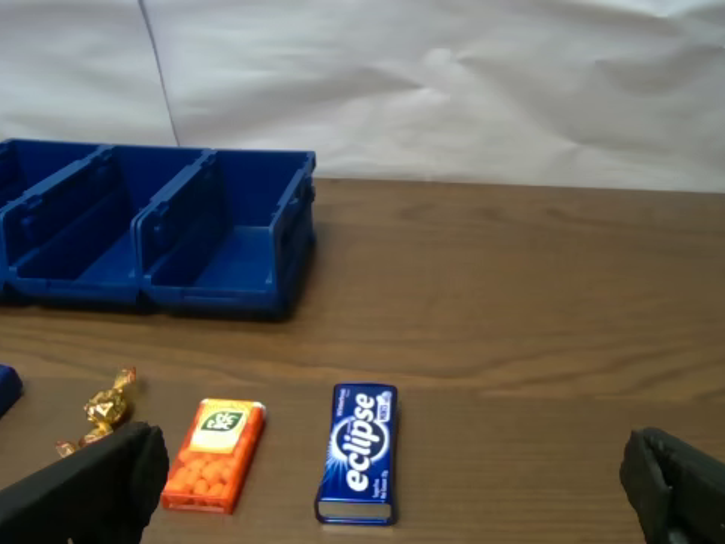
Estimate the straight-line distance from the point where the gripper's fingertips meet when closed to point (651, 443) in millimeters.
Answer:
47

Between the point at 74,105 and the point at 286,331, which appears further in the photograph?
the point at 74,105

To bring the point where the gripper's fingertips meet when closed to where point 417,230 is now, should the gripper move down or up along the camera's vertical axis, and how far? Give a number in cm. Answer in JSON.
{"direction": "up", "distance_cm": 7.4}

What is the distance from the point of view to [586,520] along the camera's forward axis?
246 millimetres

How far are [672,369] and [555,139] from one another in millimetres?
314

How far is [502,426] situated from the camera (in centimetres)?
29.7

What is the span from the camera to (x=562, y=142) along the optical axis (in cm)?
55.7

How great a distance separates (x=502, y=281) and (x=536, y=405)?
14.2 centimetres

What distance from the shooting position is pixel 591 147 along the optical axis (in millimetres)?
556

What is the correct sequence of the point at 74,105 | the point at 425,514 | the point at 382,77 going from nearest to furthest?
1. the point at 425,514
2. the point at 382,77
3. the point at 74,105

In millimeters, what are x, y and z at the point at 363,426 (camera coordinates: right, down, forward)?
(1, 86, 273)

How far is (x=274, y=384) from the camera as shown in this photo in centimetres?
33.2

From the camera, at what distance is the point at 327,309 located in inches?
15.73

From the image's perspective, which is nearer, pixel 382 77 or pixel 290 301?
pixel 290 301

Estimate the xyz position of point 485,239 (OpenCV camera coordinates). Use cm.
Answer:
(12.4, -3.3, 49.0)

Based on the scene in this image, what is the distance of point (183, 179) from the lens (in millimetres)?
412

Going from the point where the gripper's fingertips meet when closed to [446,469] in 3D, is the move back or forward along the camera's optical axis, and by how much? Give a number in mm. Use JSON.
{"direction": "forward", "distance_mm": 175}

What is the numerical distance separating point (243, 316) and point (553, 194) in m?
0.39

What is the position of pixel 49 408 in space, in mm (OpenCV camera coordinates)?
(-194, 85, 319)

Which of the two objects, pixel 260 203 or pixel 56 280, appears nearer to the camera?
pixel 56 280

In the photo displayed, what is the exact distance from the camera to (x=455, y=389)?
1.063ft

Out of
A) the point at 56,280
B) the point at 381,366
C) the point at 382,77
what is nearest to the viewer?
the point at 381,366

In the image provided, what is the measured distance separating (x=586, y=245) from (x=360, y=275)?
0.23 metres

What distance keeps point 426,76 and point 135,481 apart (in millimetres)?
519

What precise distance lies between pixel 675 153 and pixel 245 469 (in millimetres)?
567

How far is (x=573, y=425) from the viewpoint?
0.30m

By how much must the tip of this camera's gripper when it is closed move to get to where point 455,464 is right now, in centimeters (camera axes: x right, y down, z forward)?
(4.5, 7.8, 17.7)
